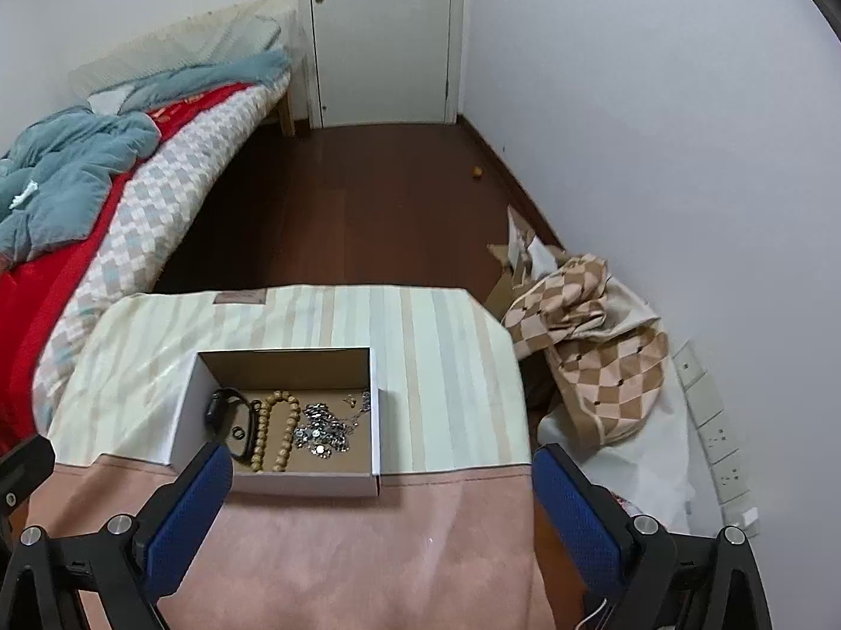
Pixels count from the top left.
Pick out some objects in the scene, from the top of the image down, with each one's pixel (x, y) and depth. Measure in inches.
1. brown checkered cloth: [607, 372], 25.7 in
2. white cardboard box: [328, 376], 14.2 in
3. wooden bead bracelet: [266, 405], 14.3 in
4. silver chain necklace: [325, 434], 13.6 in

